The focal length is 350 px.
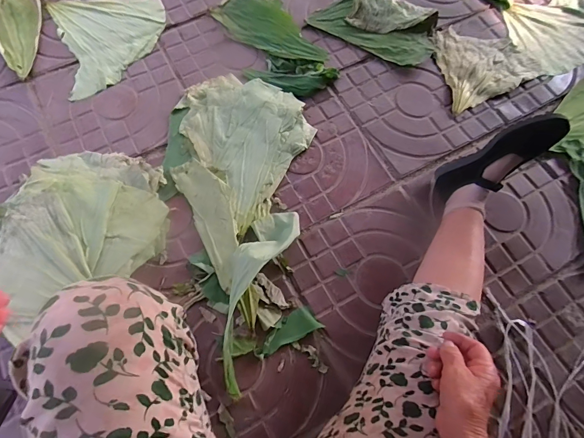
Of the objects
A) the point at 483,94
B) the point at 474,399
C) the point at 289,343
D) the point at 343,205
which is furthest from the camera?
the point at 483,94

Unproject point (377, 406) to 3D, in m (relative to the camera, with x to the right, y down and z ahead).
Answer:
(0.107, 0.238, 0.450)

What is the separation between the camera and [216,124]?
0.749 metres

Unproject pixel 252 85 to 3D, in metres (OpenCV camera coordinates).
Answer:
(-0.091, -0.299, 0.781)

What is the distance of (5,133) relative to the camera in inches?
28.01

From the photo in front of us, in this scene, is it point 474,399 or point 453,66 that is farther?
point 453,66

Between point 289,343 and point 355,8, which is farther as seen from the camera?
point 355,8

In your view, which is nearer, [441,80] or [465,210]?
[465,210]

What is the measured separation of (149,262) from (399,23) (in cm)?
79.5

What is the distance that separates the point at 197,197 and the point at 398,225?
0.411 m

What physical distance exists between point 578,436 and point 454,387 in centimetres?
39.3

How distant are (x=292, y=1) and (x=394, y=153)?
1.605ft

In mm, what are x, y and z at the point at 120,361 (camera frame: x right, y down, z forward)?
(-126, 104, 250)

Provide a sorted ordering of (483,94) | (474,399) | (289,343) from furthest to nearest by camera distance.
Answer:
(483,94) > (289,343) > (474,399)

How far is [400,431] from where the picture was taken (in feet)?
1.371

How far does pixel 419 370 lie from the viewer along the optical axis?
464mm

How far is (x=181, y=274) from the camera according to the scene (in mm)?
654

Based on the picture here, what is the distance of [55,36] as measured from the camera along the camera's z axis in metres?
0.806

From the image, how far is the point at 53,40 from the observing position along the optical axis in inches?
31.58

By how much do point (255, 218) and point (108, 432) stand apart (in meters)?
0.469

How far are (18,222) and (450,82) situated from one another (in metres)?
0.936

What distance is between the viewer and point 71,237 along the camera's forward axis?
57.5cm

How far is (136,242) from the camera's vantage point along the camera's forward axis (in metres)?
0.609
